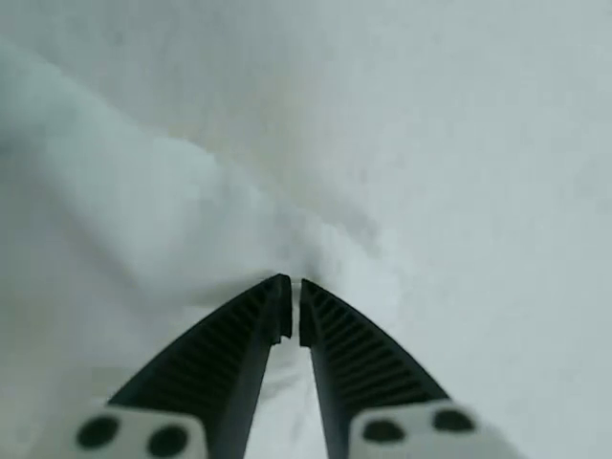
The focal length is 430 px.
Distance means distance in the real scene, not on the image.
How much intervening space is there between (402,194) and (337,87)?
42mm

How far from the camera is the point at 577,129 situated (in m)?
0.147

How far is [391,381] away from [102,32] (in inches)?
5.05

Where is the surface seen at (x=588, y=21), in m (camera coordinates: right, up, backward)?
(0.089, 0.068, -0.139)

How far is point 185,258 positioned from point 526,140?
123 mm

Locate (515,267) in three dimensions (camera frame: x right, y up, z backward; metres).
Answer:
(0.073, -0.014, -0.157)

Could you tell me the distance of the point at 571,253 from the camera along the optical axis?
6.20 inches

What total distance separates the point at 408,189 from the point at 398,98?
3.1 centimetres

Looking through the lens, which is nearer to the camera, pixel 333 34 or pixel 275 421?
pixel 333 34

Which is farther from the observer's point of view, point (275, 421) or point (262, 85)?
point (275, 421)

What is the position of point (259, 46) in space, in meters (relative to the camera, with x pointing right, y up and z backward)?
(-0.017, 0.057, -0.135)

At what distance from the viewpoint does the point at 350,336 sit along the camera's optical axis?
0.105 m

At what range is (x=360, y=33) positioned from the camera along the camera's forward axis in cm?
13.6

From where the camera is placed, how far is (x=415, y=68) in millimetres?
139

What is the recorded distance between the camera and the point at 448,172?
14.8 centimetres

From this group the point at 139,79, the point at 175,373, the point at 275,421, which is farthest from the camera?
the point at 275,421

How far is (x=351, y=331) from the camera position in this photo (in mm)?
106

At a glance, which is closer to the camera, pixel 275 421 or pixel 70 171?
pixel 70 171

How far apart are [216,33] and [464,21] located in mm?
78

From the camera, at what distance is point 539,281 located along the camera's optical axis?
0.159 metres

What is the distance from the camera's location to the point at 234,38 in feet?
0.439

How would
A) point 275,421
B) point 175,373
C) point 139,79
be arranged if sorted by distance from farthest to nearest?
point 275,421
point 139,79
point 175,373

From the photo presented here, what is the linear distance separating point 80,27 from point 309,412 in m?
0.154
